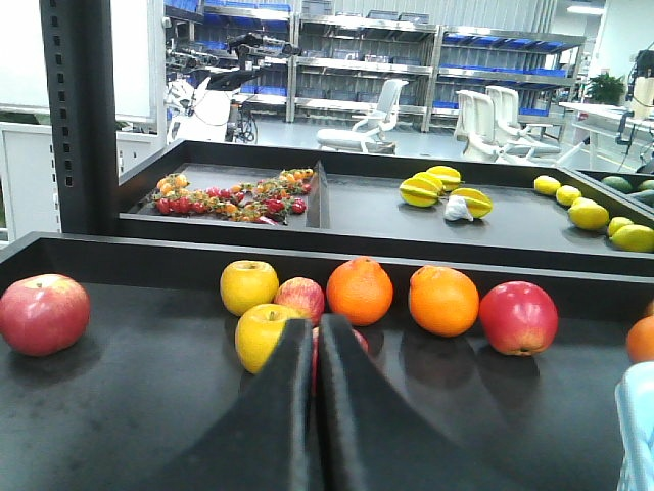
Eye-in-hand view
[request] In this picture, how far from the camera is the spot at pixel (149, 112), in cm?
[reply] 134.5
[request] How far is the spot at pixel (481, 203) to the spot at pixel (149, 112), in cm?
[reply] 87.4
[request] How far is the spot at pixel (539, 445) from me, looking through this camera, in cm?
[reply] 50.6
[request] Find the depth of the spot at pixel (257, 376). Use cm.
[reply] 8.8
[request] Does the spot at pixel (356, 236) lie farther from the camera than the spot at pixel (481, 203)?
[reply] No.
